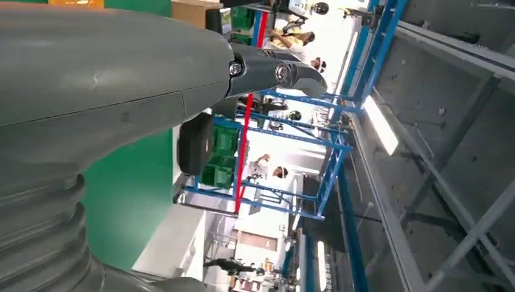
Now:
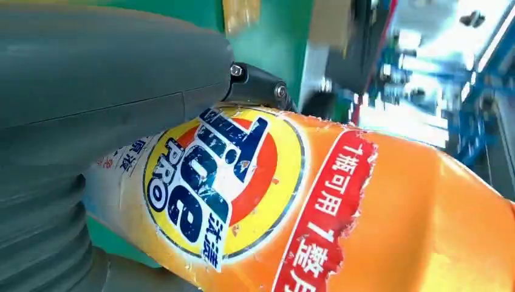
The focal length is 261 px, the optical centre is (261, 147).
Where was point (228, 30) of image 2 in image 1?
hidden
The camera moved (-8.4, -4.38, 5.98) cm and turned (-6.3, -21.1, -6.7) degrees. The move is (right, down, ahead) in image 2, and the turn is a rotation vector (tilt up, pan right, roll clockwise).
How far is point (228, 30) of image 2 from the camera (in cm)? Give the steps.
Same point in image 1: hidden, so can't triangulate
Depth ≈ 50.3 cm
